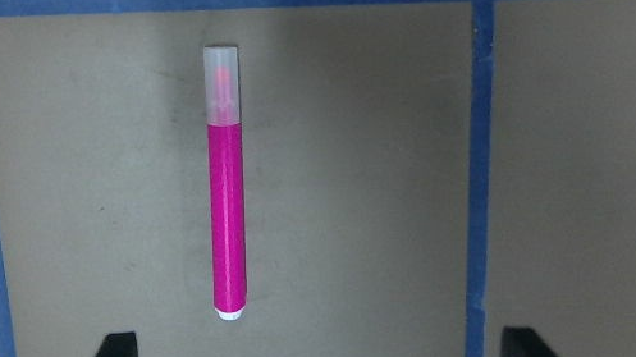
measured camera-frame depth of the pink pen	10.7 inches.
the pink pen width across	0.6 inches.
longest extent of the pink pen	5.2 inches.
